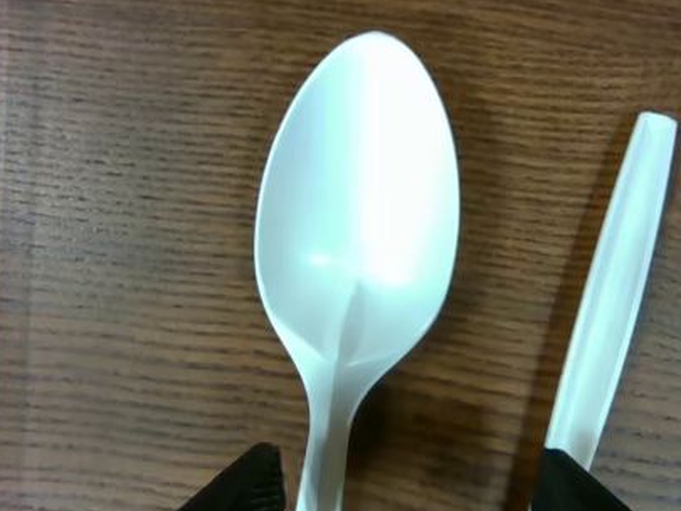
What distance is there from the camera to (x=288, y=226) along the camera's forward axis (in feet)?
0.333

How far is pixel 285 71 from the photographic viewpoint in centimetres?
11.4

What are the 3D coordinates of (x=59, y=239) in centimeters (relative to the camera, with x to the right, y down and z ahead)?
(-5.7, -0.3, 11.9)

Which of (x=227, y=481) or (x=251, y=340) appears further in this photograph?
(x=251, y=340)

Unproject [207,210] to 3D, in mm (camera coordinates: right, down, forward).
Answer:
(-27, -9, 116)

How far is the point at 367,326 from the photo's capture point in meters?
0.101

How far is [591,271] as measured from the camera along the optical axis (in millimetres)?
103

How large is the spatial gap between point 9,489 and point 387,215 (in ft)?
0.321

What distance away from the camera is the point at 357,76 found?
3.84 inches

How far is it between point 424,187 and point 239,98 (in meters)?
0.044

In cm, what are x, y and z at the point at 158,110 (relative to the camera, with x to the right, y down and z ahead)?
(-3.6, -3.0, 11.7)

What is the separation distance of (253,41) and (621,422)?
0.109 metres

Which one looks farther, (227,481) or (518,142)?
(518,142)

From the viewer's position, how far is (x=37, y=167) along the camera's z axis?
120mm

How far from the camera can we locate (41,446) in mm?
120

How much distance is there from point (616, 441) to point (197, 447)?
8.7 cm

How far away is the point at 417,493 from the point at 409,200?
0.198 feet

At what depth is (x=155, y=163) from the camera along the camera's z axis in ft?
0.383

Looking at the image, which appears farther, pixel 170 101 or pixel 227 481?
pixel 170 101

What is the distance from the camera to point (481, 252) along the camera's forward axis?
0.109 m

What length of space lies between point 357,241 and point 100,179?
0.186 feet
